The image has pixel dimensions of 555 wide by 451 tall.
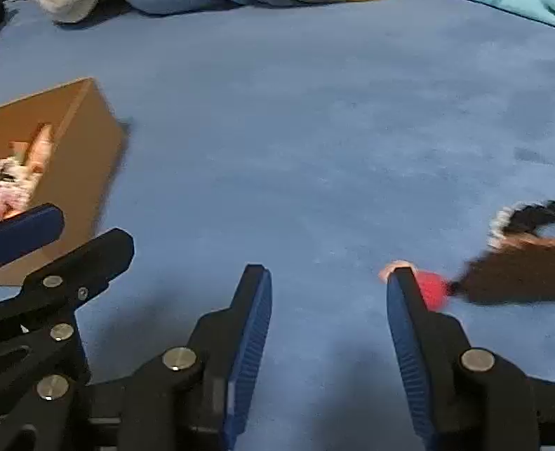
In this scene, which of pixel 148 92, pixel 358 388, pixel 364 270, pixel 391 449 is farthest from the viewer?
pixel 148 92

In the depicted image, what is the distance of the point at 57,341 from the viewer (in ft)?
0.344

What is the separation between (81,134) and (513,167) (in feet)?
1.172

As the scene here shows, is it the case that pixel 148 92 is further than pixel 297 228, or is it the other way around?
pixel 148 92

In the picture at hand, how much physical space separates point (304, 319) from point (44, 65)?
0.626 m

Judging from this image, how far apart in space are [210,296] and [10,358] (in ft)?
0.641

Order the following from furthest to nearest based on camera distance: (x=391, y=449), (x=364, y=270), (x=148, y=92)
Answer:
(x=148, y=92)
(x=364, y=270)
(x=391, y=449)

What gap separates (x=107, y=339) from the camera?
286 mm

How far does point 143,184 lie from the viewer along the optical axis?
0.375m

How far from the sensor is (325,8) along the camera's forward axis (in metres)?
0.506

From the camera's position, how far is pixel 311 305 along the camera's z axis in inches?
10.55

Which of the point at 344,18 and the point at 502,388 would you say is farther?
the point at 344,18

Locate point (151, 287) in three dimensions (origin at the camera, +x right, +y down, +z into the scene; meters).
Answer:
(-0.092, 0.047, 0.305)

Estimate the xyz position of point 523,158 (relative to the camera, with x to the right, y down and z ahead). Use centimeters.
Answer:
(18.9, -4.7, 29.1)

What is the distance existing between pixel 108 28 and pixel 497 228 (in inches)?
26.37

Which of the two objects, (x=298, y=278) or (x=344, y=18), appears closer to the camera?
(x=298, y=278)

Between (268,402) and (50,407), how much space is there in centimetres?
18.5

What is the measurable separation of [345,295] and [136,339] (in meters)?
0.145

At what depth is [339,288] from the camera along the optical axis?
10.66 inches

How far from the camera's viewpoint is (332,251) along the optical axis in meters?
0.288

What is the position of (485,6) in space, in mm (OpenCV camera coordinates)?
(253, -265, 434)

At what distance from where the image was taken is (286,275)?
286 mm

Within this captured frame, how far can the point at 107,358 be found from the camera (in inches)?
10.90
